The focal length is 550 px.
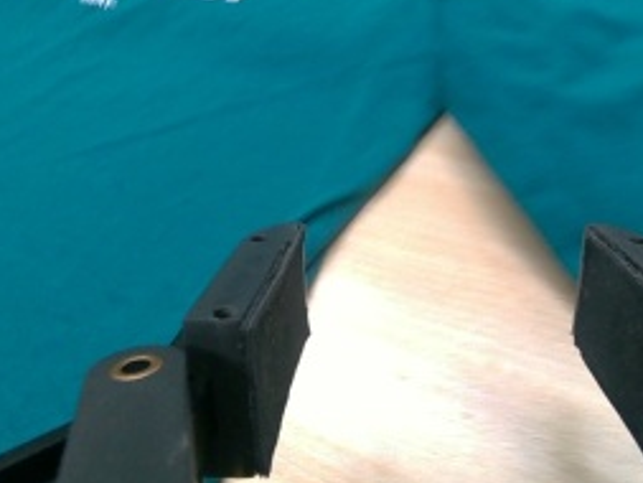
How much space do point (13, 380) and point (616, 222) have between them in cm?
16.4

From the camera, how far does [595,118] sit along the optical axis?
0.521 feet

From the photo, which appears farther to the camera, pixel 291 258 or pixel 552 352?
pixel 552 352

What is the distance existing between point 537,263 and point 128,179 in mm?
137

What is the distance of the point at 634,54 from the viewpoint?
6.67 inches

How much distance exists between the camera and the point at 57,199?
20.1 cm

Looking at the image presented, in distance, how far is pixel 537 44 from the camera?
0.18m

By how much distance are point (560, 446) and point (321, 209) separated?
3.56 inches

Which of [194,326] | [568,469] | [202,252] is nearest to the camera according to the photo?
[194,326]

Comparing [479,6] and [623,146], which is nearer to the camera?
[623,146]

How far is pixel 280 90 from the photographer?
20.4 cm

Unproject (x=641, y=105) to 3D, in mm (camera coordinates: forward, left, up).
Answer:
(157, -98, 42)

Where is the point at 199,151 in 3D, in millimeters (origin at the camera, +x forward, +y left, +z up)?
(196, 41, 31)

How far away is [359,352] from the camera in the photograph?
0.14 metres

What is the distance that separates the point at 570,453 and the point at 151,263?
125mm

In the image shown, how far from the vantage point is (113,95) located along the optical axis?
23.1 centimetres

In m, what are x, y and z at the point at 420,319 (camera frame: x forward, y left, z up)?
(0.141, -0.026, -0.020)

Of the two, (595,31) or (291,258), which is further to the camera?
(595,31)

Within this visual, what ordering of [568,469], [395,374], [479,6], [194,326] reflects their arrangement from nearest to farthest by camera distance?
[194,326]
[568,469]
[395,374]
[479,6]

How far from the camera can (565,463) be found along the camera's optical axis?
112 millimetres

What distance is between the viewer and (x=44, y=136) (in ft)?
0.75

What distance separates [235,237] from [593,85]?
0.400 feet

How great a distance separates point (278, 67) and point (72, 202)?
0.09 m
